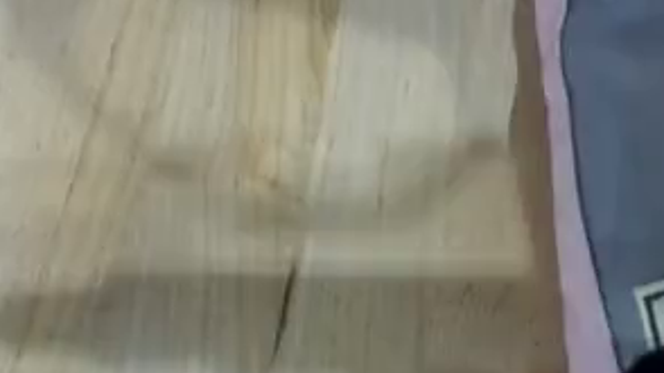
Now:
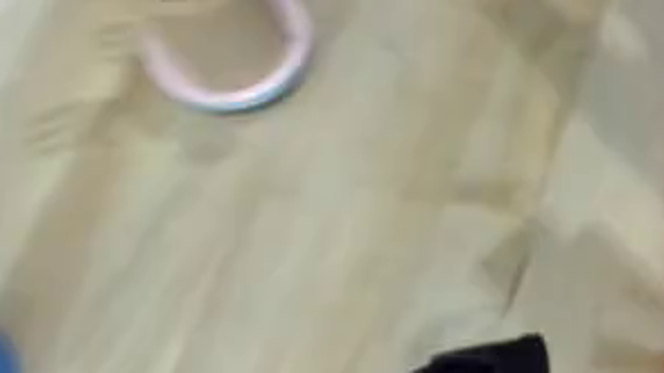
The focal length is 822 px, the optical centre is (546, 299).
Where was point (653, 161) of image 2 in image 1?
[477, 77]
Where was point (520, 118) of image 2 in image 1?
[251, 23]
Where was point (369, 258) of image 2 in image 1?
[17, 300]
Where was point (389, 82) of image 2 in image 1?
out of view
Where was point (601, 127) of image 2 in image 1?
[389, 28]
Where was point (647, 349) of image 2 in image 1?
out of view
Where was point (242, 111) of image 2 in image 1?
out of view
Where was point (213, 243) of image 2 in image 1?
out of view
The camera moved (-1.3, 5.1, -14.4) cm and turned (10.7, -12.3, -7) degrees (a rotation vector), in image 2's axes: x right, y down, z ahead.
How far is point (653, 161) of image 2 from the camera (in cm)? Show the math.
In image 1: (477, 77)
Lens distortion: small
Corrected for the turn = (477, 77) rotated by (-10.7, 12.3, 7) degrees = (671, 239)
Disparity in y = 239 − 161 = 78 px
Pixels from centre = 239 − 299 = -60 px
Depth = (focal length × move down − pixels from centre × move ahead) / disparity = (822 × 5.1 − (-60) × (-14.4)) / 78 = (4192.2 − 864) / 78 = 3328.2 / 78 = 42.7 cm
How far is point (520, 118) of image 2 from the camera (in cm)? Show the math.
In image 1: (251, 23)
Lens distortion: small
Corrected for the turn = (251, 23) rotated by (-10.7, 12.3, 7) degrees = (470, 174)
Disparity in y = 174 − 118 = 56 px
Pixels from centre = 174 − 299 = -125 px
Depth = (focal length × move down − pixels from centre × move ahead) / disparity = (822 × 5.1 − (-125) × (-14.4)) / 56 = (4192.2 − 1800) / 56 = 2392.2 / 56 = 42.7 cm
